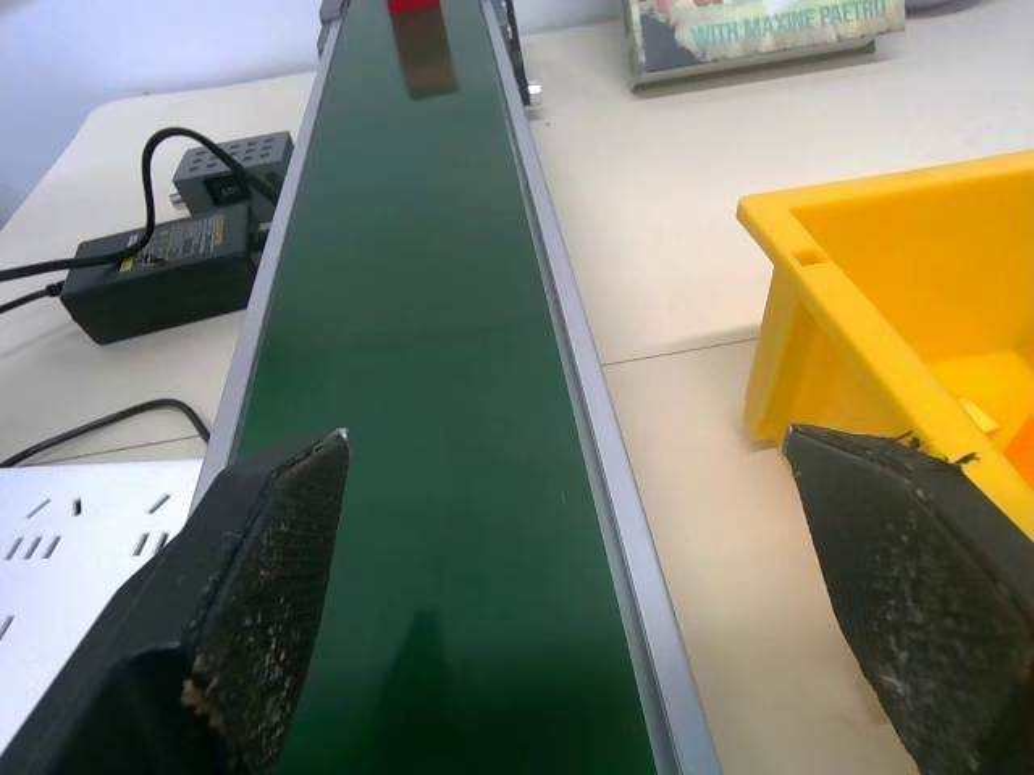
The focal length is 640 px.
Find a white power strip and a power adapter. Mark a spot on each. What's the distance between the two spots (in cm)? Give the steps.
White power strip: at (81, 525), depth ≈ 19.7 cm
Power adapter: at (191, 275), depth ≈ 29.5 cm
Offset across the image ≈ 9.7 cm
Depth offset = 29.5 - 19.7 = 9.8 cm
Distance = √(offset across the image² + depth offset²) = √(9.7² + 9.8²) = 13.8 cm
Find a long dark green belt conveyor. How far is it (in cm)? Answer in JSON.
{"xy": [501, 633], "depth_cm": 11.9}
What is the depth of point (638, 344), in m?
0.254
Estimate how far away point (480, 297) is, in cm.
18.7
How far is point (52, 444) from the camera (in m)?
0.261
